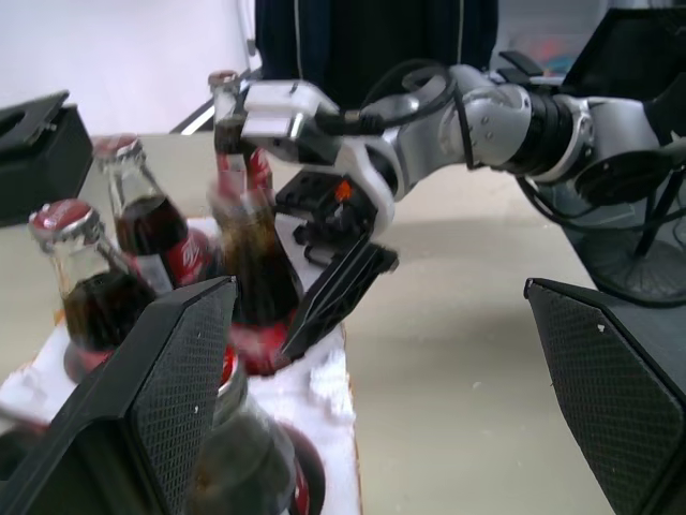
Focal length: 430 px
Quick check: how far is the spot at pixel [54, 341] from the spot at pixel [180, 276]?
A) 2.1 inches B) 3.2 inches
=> B
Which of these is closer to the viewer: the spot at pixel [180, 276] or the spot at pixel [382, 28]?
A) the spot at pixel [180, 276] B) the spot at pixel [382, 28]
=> A
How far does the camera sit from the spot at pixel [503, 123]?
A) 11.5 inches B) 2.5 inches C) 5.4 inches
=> A
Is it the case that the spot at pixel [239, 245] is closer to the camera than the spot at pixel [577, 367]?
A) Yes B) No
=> B
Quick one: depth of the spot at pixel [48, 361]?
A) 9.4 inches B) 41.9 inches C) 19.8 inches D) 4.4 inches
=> A
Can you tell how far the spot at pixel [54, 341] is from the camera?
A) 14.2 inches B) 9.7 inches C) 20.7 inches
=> B
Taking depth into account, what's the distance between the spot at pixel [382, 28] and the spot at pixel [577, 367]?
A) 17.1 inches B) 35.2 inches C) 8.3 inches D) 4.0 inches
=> B
